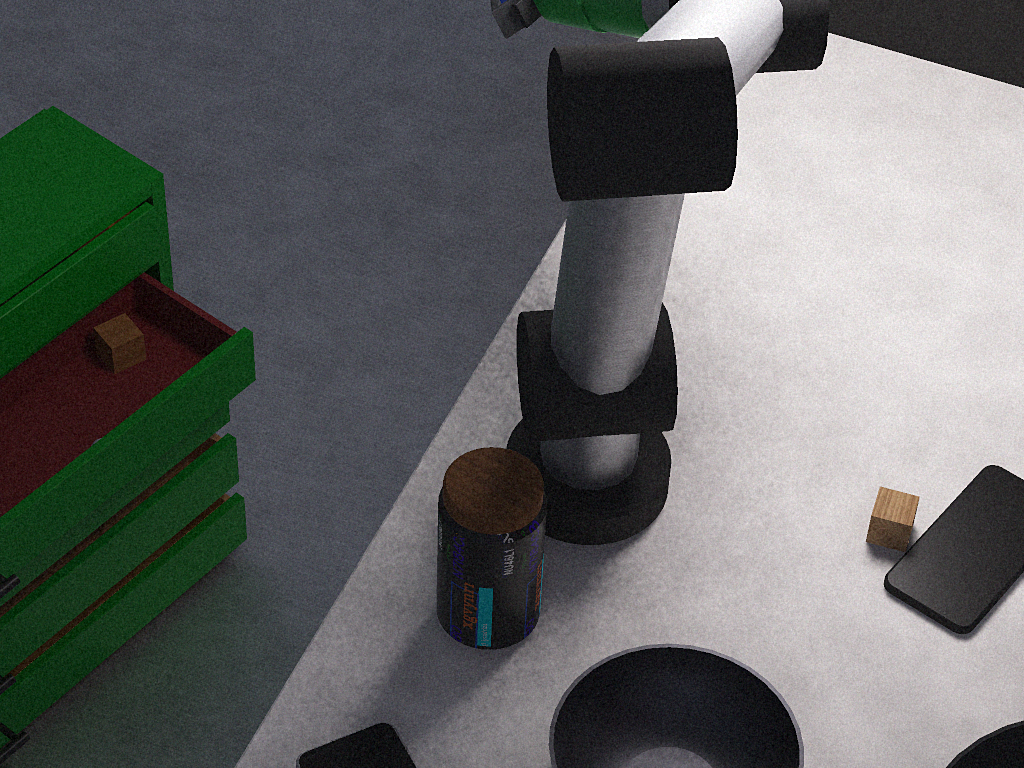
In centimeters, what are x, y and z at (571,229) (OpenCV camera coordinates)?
(3.7, -9.6, 157.9)

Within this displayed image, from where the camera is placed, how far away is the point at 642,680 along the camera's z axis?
1686 millimetres

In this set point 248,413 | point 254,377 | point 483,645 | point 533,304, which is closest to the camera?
point 483,645

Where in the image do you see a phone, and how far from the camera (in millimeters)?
(966, 553), 1797 millimeters

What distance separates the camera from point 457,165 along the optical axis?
3.31m

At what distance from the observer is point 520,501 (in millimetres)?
1646

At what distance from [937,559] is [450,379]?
131.3 cm

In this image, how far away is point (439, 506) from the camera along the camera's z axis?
5.467 feet

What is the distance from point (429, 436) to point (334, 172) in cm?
47.5

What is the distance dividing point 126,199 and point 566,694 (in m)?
1.05

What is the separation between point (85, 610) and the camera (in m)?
2.76

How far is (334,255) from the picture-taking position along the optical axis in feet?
10.44

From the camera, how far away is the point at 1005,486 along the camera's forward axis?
184.1cm

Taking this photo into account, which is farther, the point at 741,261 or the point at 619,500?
the point at 741,261

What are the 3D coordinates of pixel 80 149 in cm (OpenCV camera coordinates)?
(-43.9, -23.9, 258.4)

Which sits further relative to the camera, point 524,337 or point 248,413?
point 248,413

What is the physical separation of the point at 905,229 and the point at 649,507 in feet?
1.27

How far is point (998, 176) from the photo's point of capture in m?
2.08
